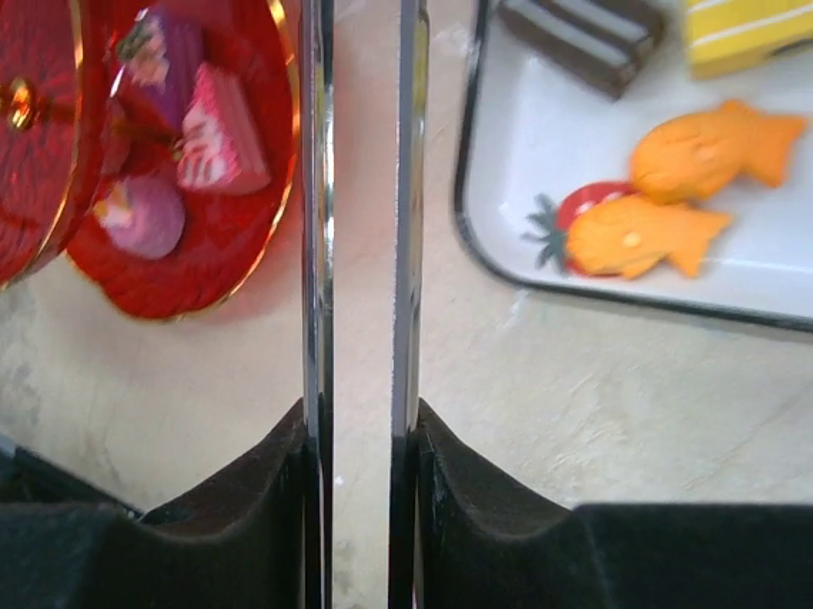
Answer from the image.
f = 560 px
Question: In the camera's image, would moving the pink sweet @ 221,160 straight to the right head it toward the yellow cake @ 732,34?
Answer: Yes

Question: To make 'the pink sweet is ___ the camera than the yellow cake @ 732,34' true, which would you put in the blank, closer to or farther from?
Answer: Farther from

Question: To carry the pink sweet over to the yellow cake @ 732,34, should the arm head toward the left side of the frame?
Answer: No

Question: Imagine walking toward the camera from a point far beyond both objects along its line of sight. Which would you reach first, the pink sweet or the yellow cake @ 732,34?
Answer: The pink sweet

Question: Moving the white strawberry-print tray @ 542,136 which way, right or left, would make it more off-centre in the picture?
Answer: Right

